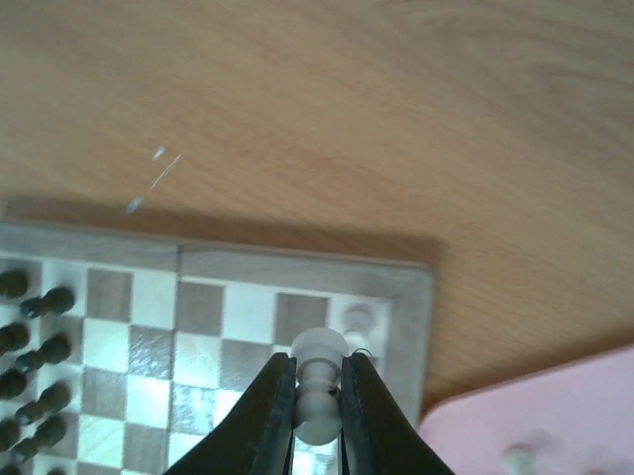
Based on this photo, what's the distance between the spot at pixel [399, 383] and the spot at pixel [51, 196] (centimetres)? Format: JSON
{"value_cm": 25.3}
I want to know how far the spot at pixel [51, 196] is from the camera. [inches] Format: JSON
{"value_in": 10.1}
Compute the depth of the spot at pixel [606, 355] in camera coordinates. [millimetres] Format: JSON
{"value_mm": 216}
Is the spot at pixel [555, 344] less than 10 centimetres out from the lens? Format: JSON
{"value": false}
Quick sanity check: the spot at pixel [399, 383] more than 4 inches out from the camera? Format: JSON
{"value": true}
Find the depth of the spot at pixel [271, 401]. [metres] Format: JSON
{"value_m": 0.066}
